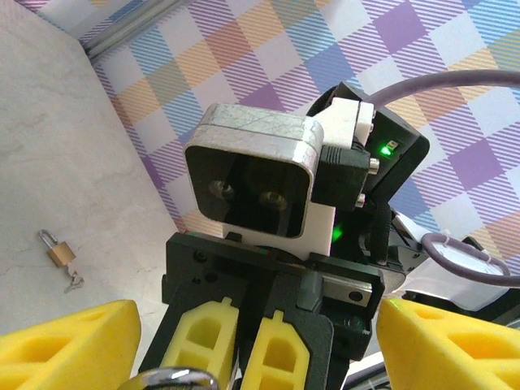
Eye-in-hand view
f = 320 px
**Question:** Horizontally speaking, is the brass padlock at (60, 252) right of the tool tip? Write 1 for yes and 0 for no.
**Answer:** 0

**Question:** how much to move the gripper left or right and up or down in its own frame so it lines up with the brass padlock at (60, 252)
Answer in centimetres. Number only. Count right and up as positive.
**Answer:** -22.4, -14.5

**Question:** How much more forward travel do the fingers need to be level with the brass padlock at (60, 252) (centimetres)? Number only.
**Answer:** 23.1

